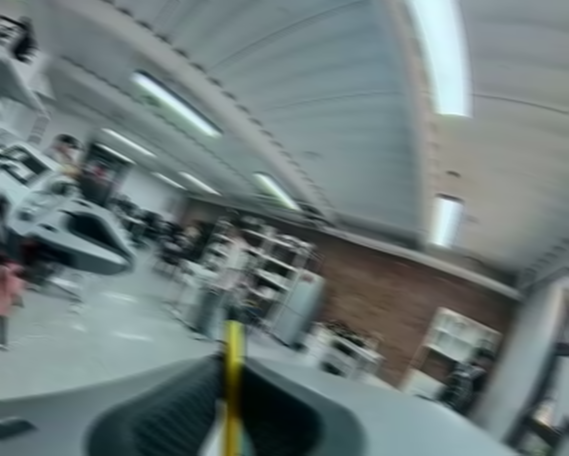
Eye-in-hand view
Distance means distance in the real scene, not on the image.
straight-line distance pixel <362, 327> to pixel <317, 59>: 560 centimeters
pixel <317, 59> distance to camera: 212 centimeters
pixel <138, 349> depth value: 209 centimeters
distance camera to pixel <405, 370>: 430 centimeters
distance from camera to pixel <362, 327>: 529 centimeters
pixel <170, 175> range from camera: 718 centimeters
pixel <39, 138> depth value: 412 centimeters
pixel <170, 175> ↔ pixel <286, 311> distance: 626 centimeters
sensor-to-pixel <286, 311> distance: 565 centimeters
